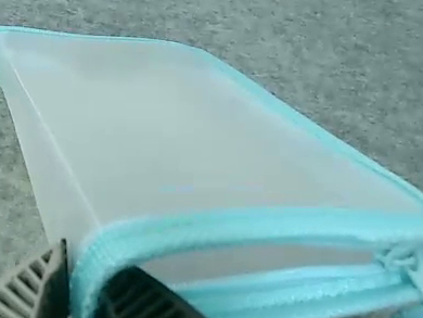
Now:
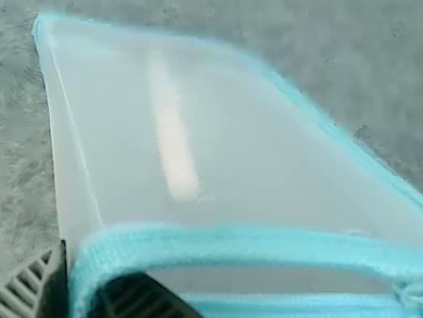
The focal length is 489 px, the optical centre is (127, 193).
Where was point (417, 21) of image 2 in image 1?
[334, 1]
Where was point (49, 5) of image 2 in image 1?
out of view
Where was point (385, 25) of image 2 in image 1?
[304, 8]
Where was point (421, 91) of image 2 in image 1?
[341, 71]
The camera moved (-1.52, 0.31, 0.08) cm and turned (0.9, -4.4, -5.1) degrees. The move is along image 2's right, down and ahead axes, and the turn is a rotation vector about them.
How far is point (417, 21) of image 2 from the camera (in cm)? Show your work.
Match in image 1: (334, 1)
Lens distortion: small
Without the rotation = (334, 1) rotated by (-0.9, 4.4, 5.1) degrees = (395, 24)
Shift in x = 395 − 417 = -22 px
Pixels from centre = 395 − 127 = 268 px
Depth = (focal length × move right − pixels from centre × move ahead) / shift = (489 × (-1.52) − 268 × 0.08) / (-22) = (-743.28 − 21.44) / (-22) = -764.72 / (-22) = 34.8 cm
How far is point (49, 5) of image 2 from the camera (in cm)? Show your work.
Match in image 1: out of view, so can't triangulate
Depth ≈ 29.2 cm
